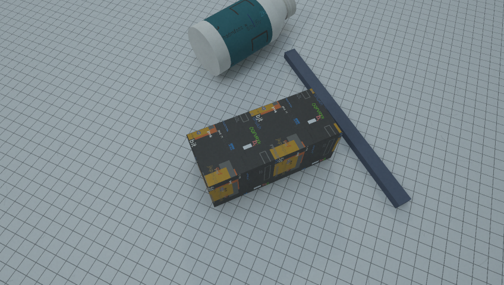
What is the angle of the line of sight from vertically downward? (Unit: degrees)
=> 29 deg
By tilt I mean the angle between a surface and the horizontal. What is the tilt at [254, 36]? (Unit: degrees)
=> 67 deg
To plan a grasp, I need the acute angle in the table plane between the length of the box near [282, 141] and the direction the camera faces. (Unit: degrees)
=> 66 deg
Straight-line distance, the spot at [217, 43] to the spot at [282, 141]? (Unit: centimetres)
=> 12.9 centimetres
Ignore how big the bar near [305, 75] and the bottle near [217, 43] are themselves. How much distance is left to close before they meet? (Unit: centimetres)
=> 1.9 centimetres
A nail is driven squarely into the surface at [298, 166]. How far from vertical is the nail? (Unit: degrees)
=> 90 deg
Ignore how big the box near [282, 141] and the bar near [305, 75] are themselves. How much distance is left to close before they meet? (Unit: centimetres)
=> 2.2 centimetres
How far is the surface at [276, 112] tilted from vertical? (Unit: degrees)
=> 90 deg
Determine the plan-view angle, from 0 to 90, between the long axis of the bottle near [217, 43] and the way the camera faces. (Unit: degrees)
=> 50 deg
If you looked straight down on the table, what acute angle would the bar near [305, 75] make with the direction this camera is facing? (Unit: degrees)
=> 26 deg
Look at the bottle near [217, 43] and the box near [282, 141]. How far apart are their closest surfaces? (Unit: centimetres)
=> 7.7 centimetres
